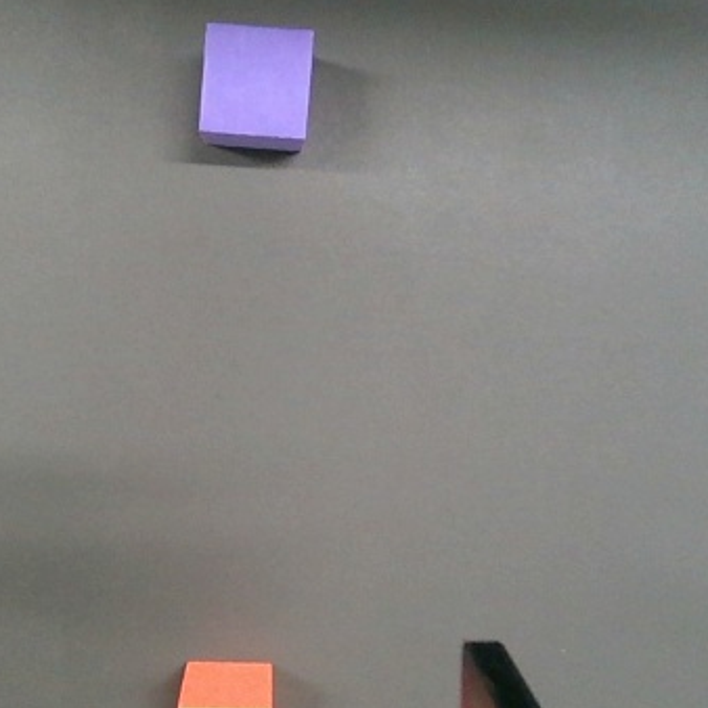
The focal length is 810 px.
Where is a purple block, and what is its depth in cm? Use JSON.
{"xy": [258, 68], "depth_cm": 45.6}
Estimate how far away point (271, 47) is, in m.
0.454
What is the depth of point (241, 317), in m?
0.534
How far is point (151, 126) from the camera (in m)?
0.516
